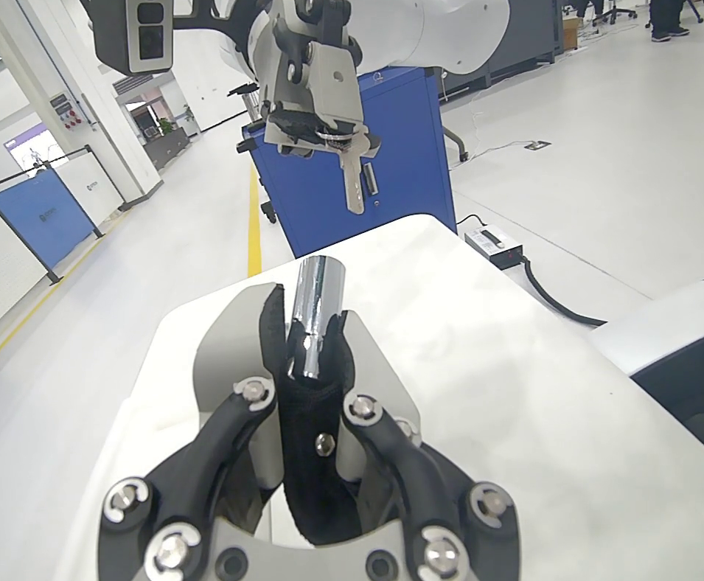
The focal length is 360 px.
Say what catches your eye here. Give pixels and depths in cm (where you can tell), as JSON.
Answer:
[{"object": "silver key", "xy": [355, 176]}, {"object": "lock", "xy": [315, 291], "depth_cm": 12.4}]

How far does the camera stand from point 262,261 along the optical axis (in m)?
2.287

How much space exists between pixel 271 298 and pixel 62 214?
5491mm

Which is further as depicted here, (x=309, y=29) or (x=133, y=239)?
(x=133, y=239)

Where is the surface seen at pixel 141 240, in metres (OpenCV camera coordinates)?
(-2.385, -0.581, 3.800)

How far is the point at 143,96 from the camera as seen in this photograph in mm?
6231

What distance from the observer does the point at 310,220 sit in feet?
4.148

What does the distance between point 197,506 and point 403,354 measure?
38.7 cm

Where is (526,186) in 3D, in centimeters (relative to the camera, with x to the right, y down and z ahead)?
(96.2, -57.0, 209.1)

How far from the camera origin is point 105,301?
2641mm

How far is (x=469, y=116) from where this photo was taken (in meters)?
3.548

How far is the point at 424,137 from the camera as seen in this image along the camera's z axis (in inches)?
48.33

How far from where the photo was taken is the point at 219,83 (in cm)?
649.4

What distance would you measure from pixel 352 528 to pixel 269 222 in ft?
9.508

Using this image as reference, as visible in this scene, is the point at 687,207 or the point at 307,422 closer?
the point at 307,422

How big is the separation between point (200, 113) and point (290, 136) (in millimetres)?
7823

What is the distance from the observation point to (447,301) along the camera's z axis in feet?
1.618
